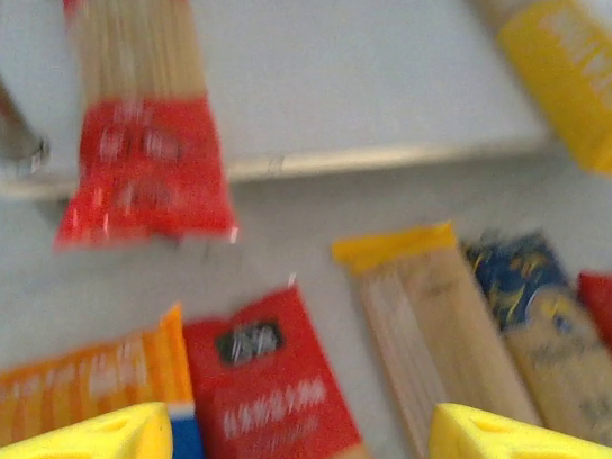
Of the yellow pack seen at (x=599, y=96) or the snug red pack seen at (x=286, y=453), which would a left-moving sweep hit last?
The snug red pack

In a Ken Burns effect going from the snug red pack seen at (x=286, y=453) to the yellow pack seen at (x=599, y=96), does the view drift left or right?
Right

